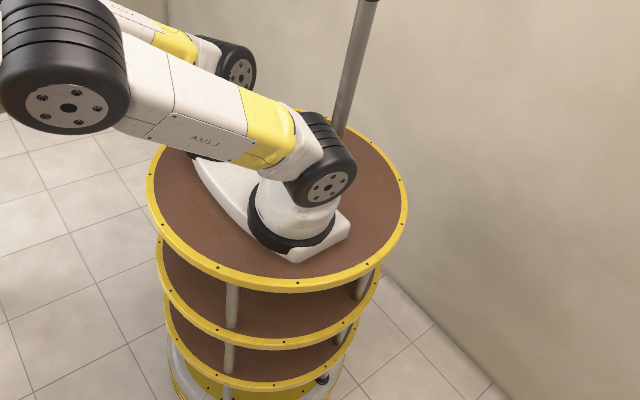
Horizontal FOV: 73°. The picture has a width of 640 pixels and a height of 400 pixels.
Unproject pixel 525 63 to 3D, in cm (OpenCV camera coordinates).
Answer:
(55.5, -36.9, 117.3)

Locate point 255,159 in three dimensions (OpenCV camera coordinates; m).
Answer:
(-0.087, -0.055, 0.585)

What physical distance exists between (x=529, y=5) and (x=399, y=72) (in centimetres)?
48.2

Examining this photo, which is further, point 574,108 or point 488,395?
point 488,395

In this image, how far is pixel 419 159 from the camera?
1.584m

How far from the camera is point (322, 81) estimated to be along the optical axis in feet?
6.085

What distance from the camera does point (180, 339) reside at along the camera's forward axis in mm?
1142

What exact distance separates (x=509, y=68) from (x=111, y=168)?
1.832 metres

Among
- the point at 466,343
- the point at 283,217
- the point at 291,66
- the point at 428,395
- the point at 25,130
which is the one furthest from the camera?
the point at 25,130

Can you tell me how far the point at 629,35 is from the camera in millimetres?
975

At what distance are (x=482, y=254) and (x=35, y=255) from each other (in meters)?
1.718

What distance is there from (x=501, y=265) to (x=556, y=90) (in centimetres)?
60.5

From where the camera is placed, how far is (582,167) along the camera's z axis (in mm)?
1152

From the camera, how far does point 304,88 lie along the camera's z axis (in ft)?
6.461

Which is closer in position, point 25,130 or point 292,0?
point 292,0

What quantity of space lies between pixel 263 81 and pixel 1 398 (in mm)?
1655

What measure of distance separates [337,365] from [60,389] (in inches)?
35.54

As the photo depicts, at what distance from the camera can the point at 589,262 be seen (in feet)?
4.025

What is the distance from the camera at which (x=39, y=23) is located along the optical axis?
1.166 ft

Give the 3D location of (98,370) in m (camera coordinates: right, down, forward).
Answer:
(-0.750, 0.577, 1.471)

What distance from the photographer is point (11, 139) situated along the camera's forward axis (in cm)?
217.0

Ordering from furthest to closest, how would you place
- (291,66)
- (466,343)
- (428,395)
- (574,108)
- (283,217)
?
(291,66), (466,343), (428,395), (574,108), (283,217)

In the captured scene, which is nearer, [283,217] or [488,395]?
[283,217]
